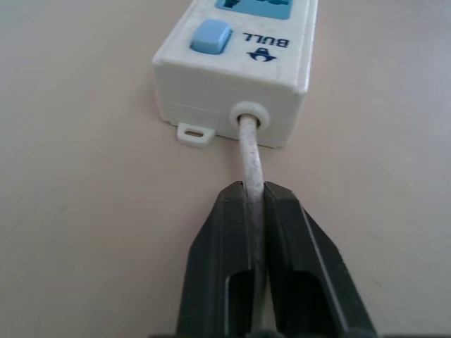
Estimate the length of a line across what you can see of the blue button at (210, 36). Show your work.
True span ≈ 1.3 cm
Edges: (195, 30), (227, 43)
Apparent span = √((227 − 195)² + (43 − 30)²) = 35 px
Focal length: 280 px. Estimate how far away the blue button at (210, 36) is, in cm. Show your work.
Distance from the camera = focal length × true span / apparent span = 280 × 1.3 / 35 = 10.4 cm
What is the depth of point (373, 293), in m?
0.088
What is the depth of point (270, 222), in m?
0.075
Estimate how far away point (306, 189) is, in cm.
10.9
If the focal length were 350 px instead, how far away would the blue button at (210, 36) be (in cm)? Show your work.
Distance from the camera = focal length × true span / apparent span = 350 × 1.3 / 35 = 13.0 cm
